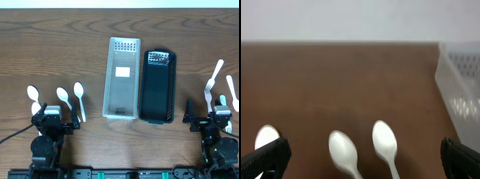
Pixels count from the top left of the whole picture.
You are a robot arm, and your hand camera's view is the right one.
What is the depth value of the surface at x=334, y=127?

Maybe 0.294 metres.

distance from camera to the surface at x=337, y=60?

It's roughly 0.491 metres from the lens.

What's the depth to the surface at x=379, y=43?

The camera is 0.584 metres from the surface at x=379, y=43.

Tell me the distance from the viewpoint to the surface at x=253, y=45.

The surface at x=253, y=45 sits about 0.595 metres away.

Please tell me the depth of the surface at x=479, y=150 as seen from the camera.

Roughly 0.212 metres.

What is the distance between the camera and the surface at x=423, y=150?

0.255 metres from the camera.

